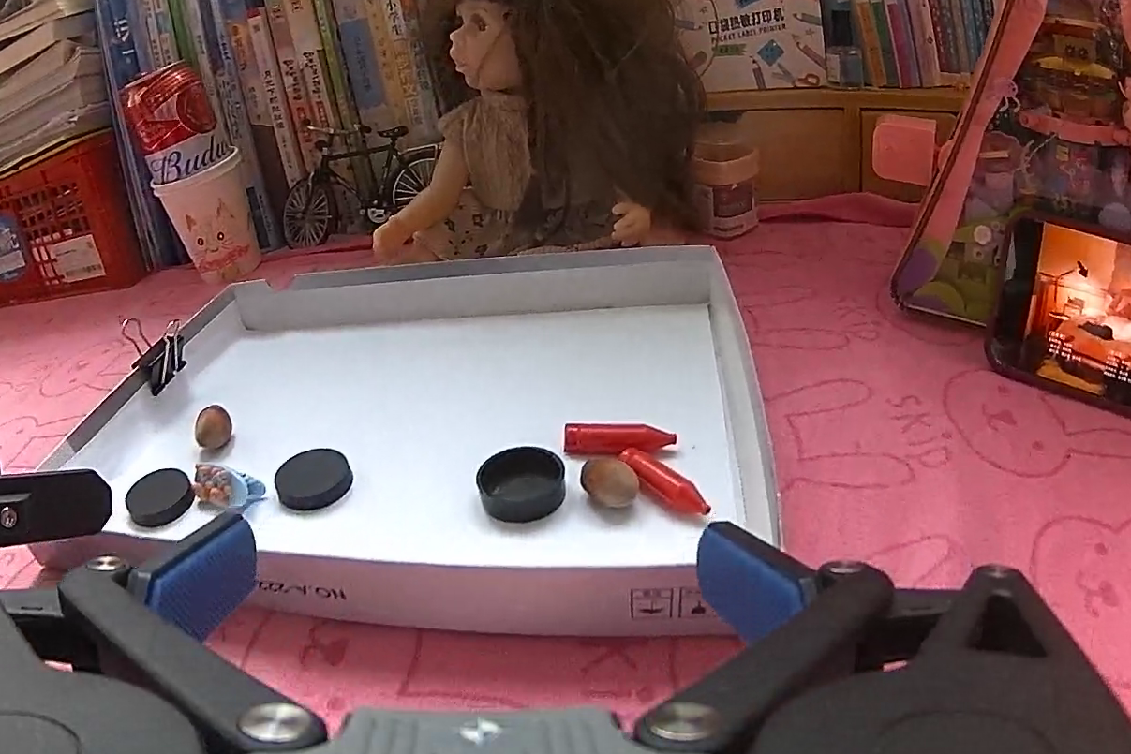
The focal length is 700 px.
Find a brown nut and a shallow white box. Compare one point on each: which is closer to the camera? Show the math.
Brown nut: pixel (613, 486), depth ≈ 24.7 cm
Shallow white box: pixel (409, 368), depth ≈ 37.0 cm
Comparison: 24.7 < 37.0
Answer: brown nut
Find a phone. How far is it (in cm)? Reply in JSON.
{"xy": [1071, 304], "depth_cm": 24.0}
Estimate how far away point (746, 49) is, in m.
0.448
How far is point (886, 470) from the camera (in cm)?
23.9
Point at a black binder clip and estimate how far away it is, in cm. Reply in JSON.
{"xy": [160, 360], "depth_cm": 35.8}
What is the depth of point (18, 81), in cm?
51.6
